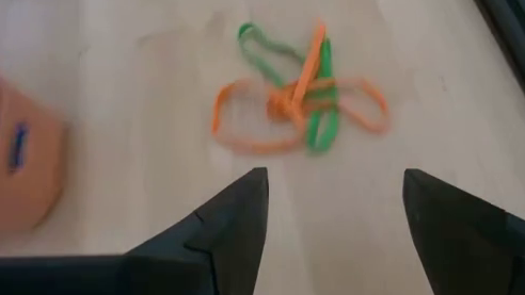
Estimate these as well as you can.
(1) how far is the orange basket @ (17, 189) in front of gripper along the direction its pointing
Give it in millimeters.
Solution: Something like 76 mm.
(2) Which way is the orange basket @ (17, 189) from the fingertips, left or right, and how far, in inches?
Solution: It comes to 6.9 in left.
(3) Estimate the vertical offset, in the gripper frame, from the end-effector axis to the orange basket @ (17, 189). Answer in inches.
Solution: Move the gripper 1.9 in down.
